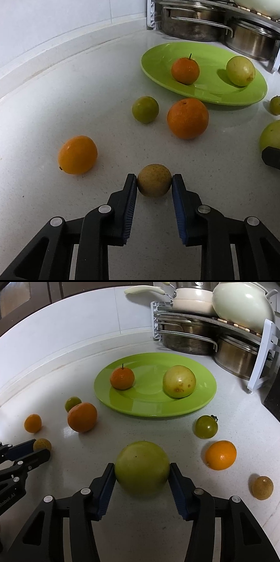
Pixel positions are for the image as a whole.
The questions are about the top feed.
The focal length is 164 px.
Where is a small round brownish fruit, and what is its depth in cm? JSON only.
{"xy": [154, 180], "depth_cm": 10.7}
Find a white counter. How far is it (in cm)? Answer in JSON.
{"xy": [23, 121], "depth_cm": 18.4}
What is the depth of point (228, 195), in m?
0.13
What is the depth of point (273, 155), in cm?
12.0
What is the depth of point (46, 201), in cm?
11.7
